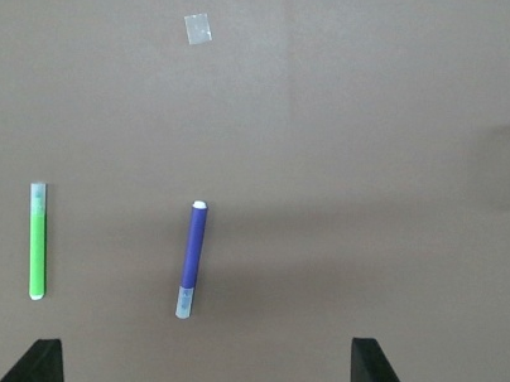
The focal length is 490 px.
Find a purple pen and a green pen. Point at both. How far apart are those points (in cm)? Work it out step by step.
Purple pen: at (200, 207), depth ≈ 52.5 cm
Green pen: at (37, 188), depth ≈ 53.3 cm
Gap across the image ≈ 18.0 cm
Depth gap = 53.3 − 52.5 = 0.8 cm
Straight-line distance = √(gap across the image² + depth gap²) = √(18.0² + 0.8²) = 18.0 cm
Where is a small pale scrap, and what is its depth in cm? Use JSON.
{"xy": [197, 24], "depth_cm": 50.8}
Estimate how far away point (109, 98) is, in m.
0.52
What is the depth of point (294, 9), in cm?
50.3
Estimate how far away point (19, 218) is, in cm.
54.1
